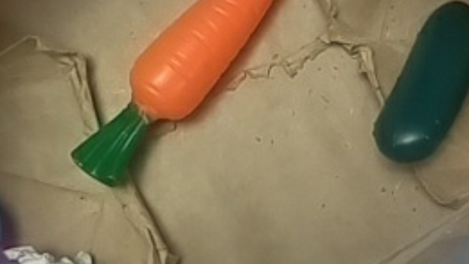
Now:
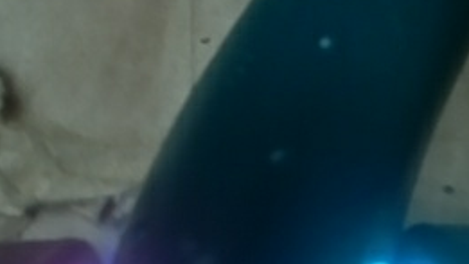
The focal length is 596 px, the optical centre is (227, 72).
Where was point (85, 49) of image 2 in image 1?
[356, 2]
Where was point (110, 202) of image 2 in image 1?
[354, 46]
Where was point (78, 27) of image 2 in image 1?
out of view
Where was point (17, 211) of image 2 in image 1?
[328, 41]
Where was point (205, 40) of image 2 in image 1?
[391, 6]
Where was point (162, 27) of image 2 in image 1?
[380, 0]
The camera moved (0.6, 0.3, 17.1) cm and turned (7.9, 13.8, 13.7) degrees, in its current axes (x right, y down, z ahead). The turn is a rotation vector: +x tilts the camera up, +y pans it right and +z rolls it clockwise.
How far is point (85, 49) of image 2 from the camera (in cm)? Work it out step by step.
Match in image 1: (356, 2)
Lens distortion: small
With the camera's turn undone = (356, 2) rotated by (-7.9, -13.8, -13.7) degrees = (201, 74)
Parallax in x = 201 − 85 = 116 px
Pixels from centre = 201 − 227 = -26 px
Depth = (focal length × move right − pixels from centre × move ahead) ÷ parallax = (596 × 0.6 − (-26) × 17.1) ÷ 116 = (357.6 − (-444.6)) ÷ 116 = 802.2 ÷ 116 = 6.9 cm
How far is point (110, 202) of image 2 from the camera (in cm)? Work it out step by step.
Match in image 1: (354, 46)
Lens distortion: small
With the camera's turn undone = (354, 46) rotated by (-7.9, -13.8, -13.7) degrees = (210, 116)
Parallax in x = 210 − 110 = 100 px
Pixels from centre = 210 − 227 = -17 px
Depth = (focal length × move right − pixels from centre × move ahead) ÷ parallax = (596 × 0.6 − (-17) × 17.1) ÷ 100 = (357.6 − (-290.7)) ÷ 100 = 648.3 ÷ 100 = 6.5 cm
